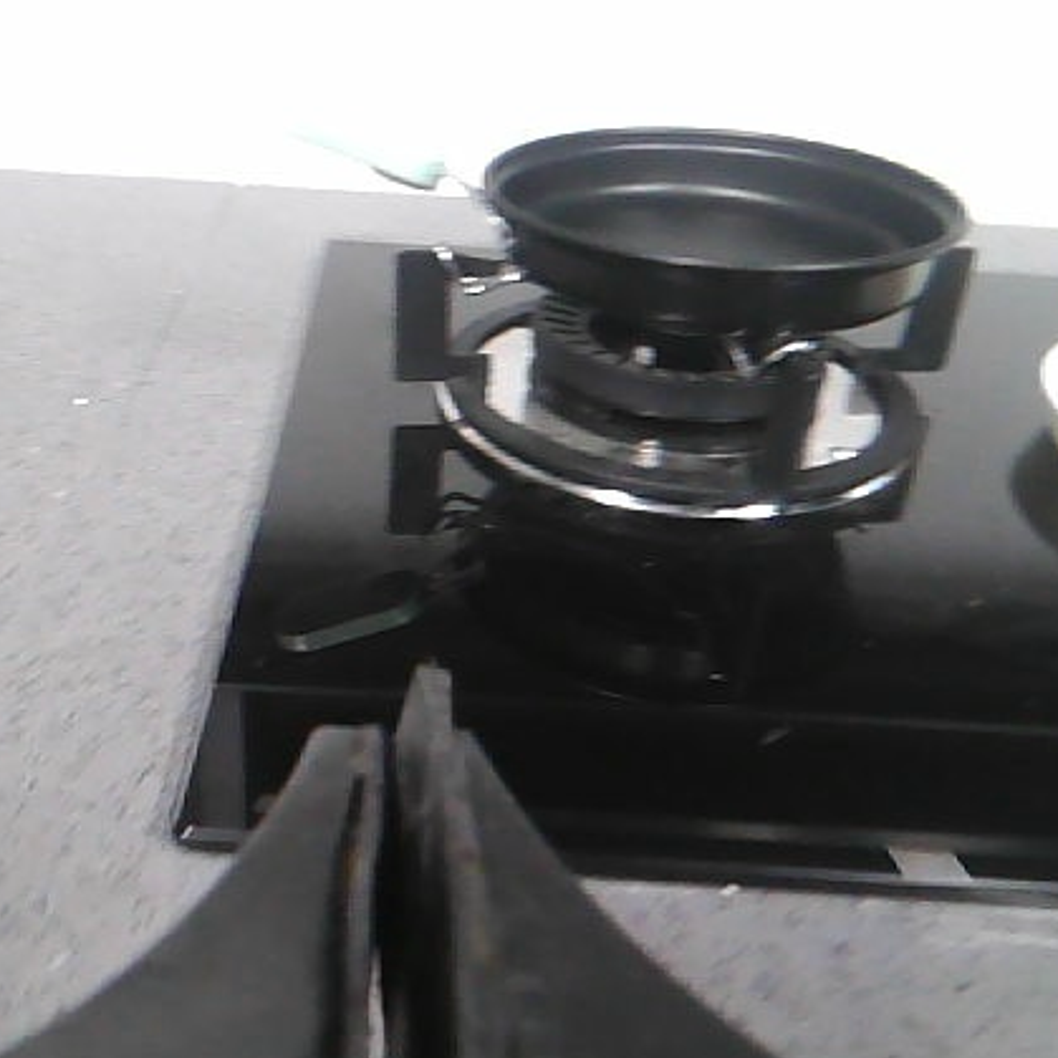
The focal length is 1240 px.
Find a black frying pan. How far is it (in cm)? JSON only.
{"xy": [693, 231], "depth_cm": 48.8}
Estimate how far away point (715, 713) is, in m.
0.327
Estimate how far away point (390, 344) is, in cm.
52.5
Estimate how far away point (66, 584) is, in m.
0.372
